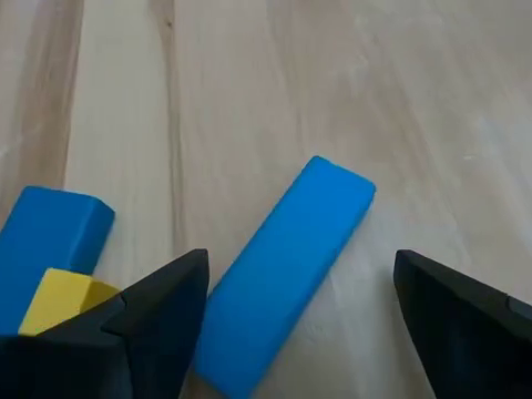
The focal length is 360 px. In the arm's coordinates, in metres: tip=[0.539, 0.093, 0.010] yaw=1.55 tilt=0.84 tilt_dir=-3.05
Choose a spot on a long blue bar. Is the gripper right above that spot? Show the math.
Long blue bar: pixel (286, 273)
Going straight down, the gripper lands at: (305, 262)
Offset right in the picture ≈ -0.005 m
Offset up in the picture ≈ -0.004 m
Picture right, in the arm's axes = (cos(yaw), sin(yaw)) = (cos(1.55), sin(1.55)) = (0.021, 1.000)
Picture up, in the arm's axes = (-sin(yaw), cos(yaw)) = (-1.000, 0.021)
Move = offset right * picture right + offset up * picture up = -0.005 * (0.021, 1.000) + (-0.004) * (-1.000, 0.021) = (0.004, -0.005) m
Target = tip + move = (0.539, 0.093) + (0.004, -0.005) = (0.543, 0.088) m
Length of the move = sqrt(0.004^2 + (-0.005)^2) = 0.006 m
Lined up (within 0.02 m)? 0.006 < 0.02, so yes
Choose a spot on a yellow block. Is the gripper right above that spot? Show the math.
Yellow block: pixel (65, 299)
Going straight down, the gripper lands at: (305, 262)
Offset right in the picture ≈ -0.064 m
Offset up in the picture ≈ -0.012 m
Picture right, in the arm's axes = (cos(yaw), sin(yaw)) = (cos(1.55), sin(1.55)) = (0.021, 1.000)
Picture up, in the arm's axes = (-sin(yaw), cos(yaw)) = (-1.000, 0.021)
Move = offset right * picture right + offset up * picture up = -0.064 * (0.021, 1.000) + (-0.012) * (-1.000, 0.021) = (0.011, -0.064) m
Target = tip + move = (0.539, 0.093) + (0.011, -0.064) = (0.550, 0.029) m
Length of the move = sqrt(0.011^2 + (-0.064)^2) = 0.065 m
Lined up (within 0.02 m)? 0.065 >= 0.02, so no
